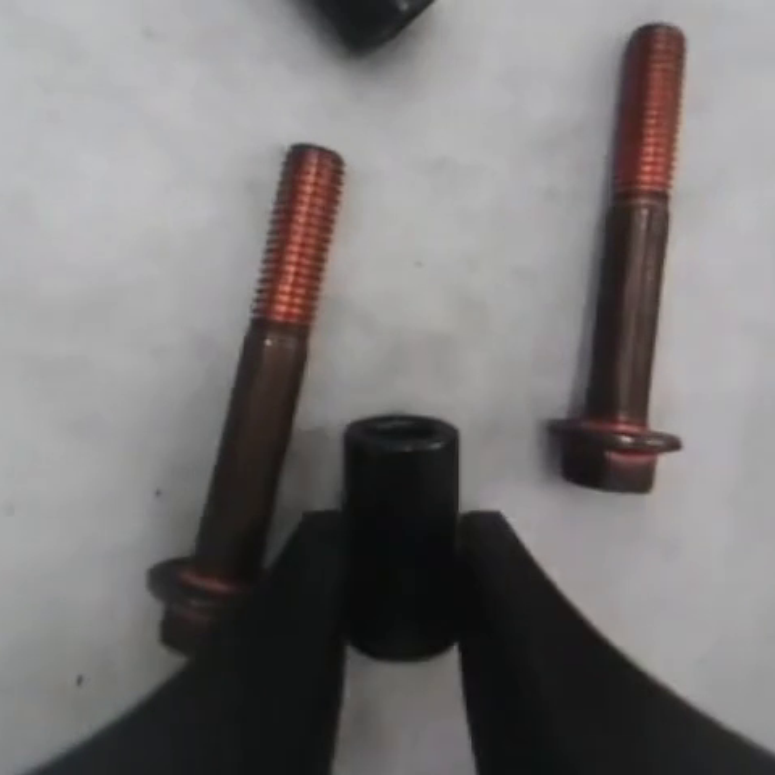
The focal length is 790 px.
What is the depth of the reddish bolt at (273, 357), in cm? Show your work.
Real span ≈ 7.5 cm
Edge pixels: (180, 651), (338, 156)
Span in pixels = sqrt((338 - 180)^2 + (651 - 156)^2) = 520 px
Distance from the camera = focal length * real span / span in pixels = 790 * 7.5 / 520 = 11.4 cm
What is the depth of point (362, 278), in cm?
12.6
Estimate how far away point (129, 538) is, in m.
0.12
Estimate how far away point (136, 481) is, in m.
0.12
